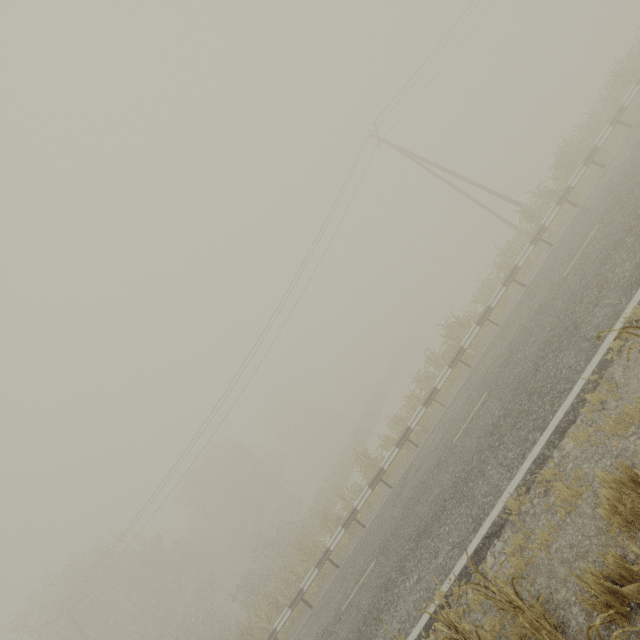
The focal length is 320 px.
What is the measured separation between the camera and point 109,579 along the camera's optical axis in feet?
103

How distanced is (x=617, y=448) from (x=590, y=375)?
1554 millimetres

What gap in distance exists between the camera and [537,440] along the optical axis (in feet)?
19.4

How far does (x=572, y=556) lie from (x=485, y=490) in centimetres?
240

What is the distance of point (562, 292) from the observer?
8.73 meters

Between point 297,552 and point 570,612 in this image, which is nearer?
point 570,612

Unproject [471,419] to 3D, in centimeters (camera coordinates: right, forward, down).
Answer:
(433, 916, 285)

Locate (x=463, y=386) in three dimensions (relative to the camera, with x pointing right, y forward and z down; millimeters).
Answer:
(5497, 12258, 2547)

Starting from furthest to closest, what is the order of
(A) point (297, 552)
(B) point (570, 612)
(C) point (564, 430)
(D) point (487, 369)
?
(A) point (297, 552), (D) point (487, 369), (C) point (564, 430), (B) point (570, 612)

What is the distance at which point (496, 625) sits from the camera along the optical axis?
173 inches

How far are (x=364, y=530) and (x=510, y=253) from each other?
14.0 metres

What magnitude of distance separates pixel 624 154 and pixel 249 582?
34.7 m

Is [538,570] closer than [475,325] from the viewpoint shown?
Yes

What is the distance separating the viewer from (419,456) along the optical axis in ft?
38.9

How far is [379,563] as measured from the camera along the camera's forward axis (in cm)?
891

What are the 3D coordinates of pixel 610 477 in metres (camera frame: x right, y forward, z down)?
(3.41, 3.76, 1.85)

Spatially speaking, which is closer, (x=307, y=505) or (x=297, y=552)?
(x=297, y=552)

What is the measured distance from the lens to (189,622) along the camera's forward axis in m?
28.0

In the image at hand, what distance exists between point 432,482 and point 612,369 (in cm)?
543

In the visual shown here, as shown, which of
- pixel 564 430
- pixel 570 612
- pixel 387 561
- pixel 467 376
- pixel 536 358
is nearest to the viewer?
pixel 570 612
